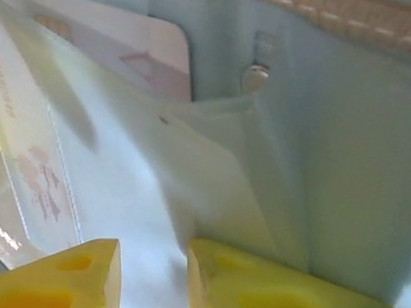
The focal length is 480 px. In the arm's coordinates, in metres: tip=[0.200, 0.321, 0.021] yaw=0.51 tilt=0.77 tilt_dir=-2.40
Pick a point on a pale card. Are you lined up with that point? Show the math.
Pale card: at (128, 44)
Going straight down, the gripper lands at: (167, 251)
Error right in the picture ~ -0.008 m
Error up in the picture ~ 0.046 m
Picture right, in the arm's axes = (cos(yaw), sin(yaw)) = (cos(0.51), sin(0.51)) = (0.873, 0.488)
Picture up, in the arm's axes = (-sin(yaw), cos(yaw)) = (-0.488, 0.873)
Move = error right * picture right + error up * picture up = -0.008 * (0.873, 0.488) + 0.046 * (-0.488, 0.873) = (-0.029, 0.036) m
Target = tip + move = (0.200, 0.321) + (-0.029, 0.036) = (0.171, 0.357) m
Length of the move = sqrt((-0.029)**2 + 0.036**2) = 0.046 m
Lined up (within 0.02 m)? 0.046 >= 0.02, so no
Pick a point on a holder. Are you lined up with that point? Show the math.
Holder: at (346, 116)
Going straight down, the gripper lands at: (167, 251)
Error right in the picture ~ 0.025 m
Error up in the picture ~ 0.047 m
Picture right, in the arm's axes = (cos(yaw), sin(yaw)) = (cos(0.51), sin(0.51)) = (0.873, 0.488)
Picture up, in the arm's axes = (-sin(yaw), cos(yaw)) = (-0.488, 0.873)
Move = error right * picture right + error up * picture up = 0.025 * (0.873, 0.488) + 0.047 * (-0.488, 0.873) = (-0.001, 0.053) m
Target = tip + move = (0.200, 0.321) + (-0.001, 0.053) = (0.199, 0.374) m
Length of the move = sqrt((-0.001)**2 + 0.053**2) = 0.053 m
Lined up (within 0.02 m)? 0.053 >= 0.02, so no
